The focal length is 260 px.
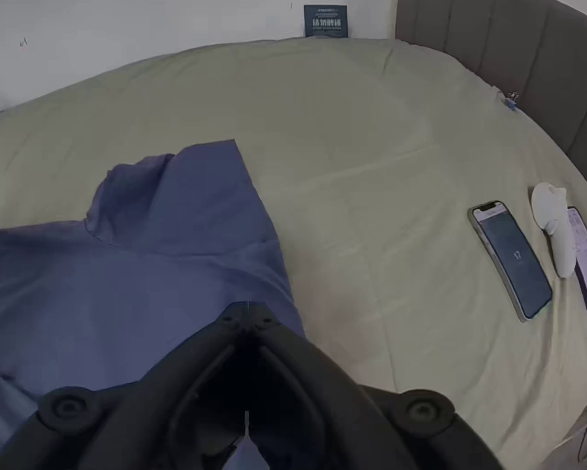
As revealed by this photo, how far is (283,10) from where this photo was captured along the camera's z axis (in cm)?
69.1

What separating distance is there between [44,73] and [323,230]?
1.278 m

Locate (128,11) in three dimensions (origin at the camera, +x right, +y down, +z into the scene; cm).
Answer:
(-56.3, -77.9, 53.1)

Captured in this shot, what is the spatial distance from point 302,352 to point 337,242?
16.8 centimetres

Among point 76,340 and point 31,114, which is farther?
point 31,114

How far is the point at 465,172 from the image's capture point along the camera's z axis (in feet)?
0.964

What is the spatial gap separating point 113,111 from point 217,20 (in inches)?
23.27

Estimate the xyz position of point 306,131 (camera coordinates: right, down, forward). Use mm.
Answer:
(21, -141, 335)

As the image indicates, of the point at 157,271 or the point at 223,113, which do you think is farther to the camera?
the point at 223,113

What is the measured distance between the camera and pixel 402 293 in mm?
213

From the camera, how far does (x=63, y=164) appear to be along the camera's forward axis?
293 millimetres

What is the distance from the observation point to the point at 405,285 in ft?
0.712

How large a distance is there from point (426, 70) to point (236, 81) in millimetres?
451

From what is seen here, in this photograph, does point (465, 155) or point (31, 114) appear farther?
point (31, 114)

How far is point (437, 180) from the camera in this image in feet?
0.938

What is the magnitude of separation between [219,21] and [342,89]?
2.131ft

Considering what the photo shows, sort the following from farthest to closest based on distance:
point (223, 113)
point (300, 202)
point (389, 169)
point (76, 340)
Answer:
point (223, 113), point (389, 169), point (300, 202), point (76, 340)

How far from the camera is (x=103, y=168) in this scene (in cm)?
28.7

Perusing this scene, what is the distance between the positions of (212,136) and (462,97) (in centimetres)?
48.1

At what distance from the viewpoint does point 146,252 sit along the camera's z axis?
0.656 feet

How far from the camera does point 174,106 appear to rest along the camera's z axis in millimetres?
392

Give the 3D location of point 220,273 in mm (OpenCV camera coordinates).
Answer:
(-56, 31, 194)

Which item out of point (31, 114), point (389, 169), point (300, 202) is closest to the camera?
point (300, 202)
